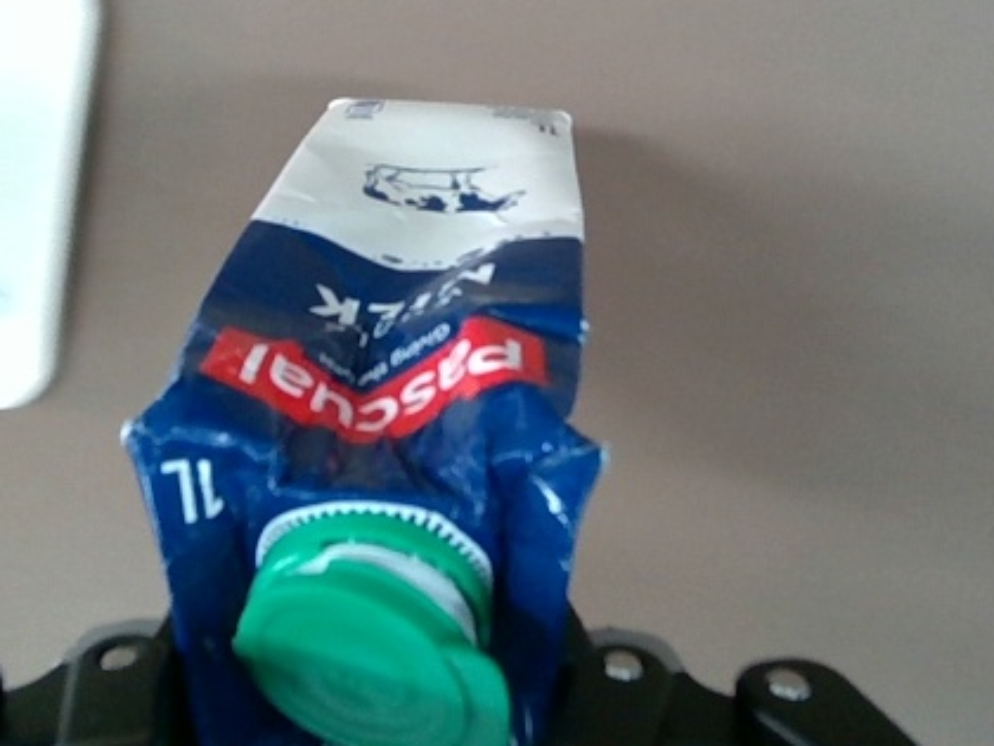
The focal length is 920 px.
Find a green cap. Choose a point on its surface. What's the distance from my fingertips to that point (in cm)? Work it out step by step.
Where the fingertips would meet: pixel (388, 586), depth ≈ 16.4 cm
Green cap: pixel (365, 616), depth ≈ 10.8 cm
Forward = object depth − fingertip depth = 10.8 − 16.4 = -5.6 cm
Right of the fingertips ≈ 0.1 cm
Down from the fingertips ≈ -1.7 cm
Total distance = √(forward² + right² + down²) = √((-5.6)² + 0.1² + (-1.7)²) = 5.9 cm
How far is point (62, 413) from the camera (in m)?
0.423
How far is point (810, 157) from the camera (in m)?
0.351
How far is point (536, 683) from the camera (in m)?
0.110
